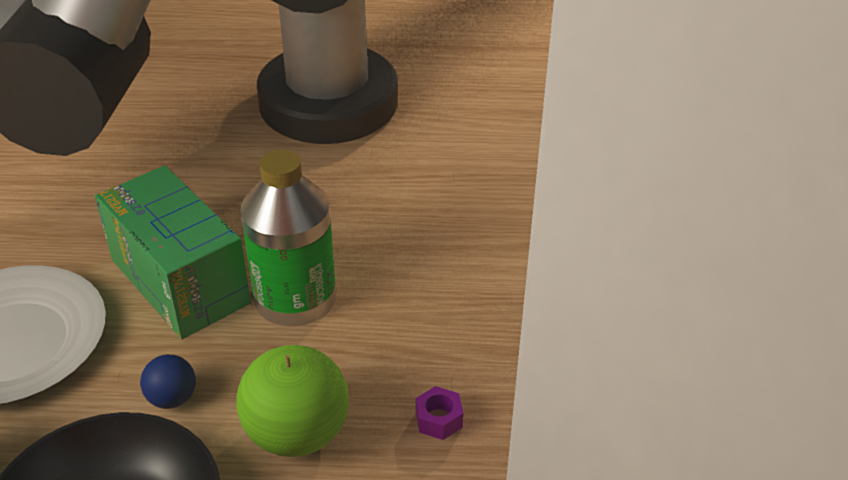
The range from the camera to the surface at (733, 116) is 268 mm.
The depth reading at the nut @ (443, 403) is 744 mm.
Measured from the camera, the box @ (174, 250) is 770 mm away.
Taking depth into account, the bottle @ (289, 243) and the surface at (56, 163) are 342 mm apart.
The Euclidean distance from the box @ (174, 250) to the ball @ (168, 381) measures 105 mm.
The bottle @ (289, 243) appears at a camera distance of 753 mm.
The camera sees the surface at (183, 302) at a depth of 778 mm.
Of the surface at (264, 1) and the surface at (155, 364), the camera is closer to the surface at (155, 364).
